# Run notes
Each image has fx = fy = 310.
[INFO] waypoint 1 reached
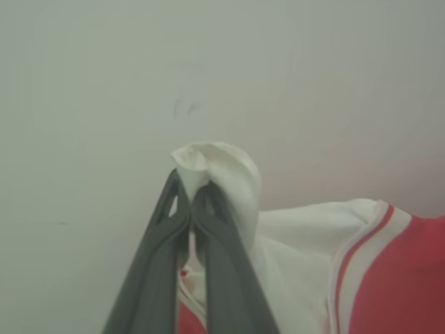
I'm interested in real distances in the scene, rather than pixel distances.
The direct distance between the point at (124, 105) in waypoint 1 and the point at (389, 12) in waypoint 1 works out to 223 mm.
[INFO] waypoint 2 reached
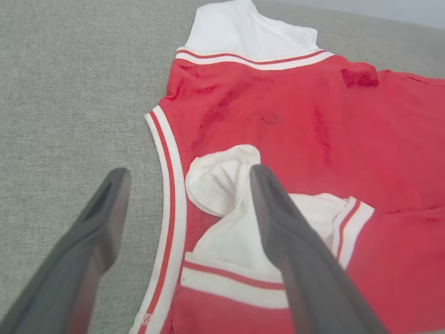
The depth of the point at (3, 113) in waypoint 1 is 224 mm.
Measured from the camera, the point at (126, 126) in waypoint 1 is 241 mm away.
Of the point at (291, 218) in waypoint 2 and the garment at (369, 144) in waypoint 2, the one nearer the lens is the point at (291, 218) in waypoint 2.
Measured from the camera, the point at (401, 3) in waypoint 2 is 624 mm away.
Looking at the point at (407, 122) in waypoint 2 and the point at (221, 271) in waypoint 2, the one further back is the point at (407, 122) in waypoint 2.
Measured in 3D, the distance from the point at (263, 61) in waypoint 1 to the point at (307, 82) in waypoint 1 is 42 mm.
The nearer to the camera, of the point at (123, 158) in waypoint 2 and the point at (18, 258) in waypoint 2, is the point at (18, 258) in waypoint 2.
